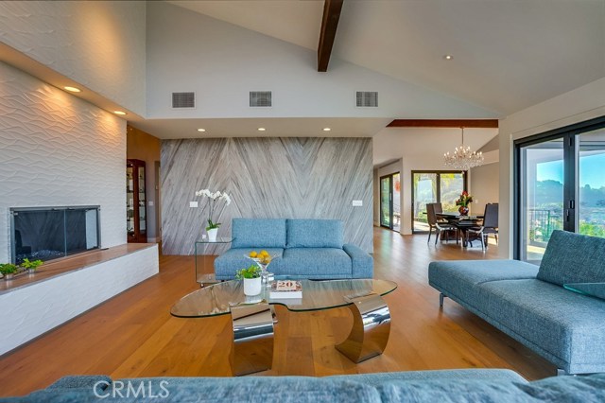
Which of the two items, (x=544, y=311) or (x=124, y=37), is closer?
(x=544, y=311)

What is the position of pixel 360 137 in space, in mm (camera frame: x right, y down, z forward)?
(1195, -1312, 5793)

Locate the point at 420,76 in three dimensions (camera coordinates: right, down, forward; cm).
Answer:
(174, -185, 417)

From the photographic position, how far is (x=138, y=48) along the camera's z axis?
423 centimetres

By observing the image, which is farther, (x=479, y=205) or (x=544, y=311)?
(x=479, y=205)

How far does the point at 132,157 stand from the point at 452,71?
288 inches

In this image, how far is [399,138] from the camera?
828cm

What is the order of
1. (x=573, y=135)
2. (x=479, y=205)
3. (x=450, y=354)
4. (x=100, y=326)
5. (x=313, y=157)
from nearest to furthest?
(x=450, y=354), (x=100, y=326), (x=573, y=135), (x=313, y=157), (x=479, y=205)

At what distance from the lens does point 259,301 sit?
6.75ft

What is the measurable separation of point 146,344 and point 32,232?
6.31ft

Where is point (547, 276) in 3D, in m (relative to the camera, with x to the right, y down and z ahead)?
(2.10, 0.64, 2.42)

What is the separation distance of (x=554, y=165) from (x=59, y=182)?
6.33 metres

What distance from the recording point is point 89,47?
3328 millimetres

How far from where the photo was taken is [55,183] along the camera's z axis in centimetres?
324

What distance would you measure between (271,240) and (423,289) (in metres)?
2.18

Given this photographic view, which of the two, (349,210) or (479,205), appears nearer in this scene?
(349,210)

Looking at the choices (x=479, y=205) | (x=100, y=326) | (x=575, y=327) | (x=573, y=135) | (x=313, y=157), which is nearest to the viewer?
(x=575, y=327)

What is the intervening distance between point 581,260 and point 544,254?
0.35 metres

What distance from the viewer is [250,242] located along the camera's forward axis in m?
4.17

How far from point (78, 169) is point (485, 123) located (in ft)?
22.3

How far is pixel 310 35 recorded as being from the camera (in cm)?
402

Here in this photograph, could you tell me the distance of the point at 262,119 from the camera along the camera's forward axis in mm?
4480

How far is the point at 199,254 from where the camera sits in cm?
575
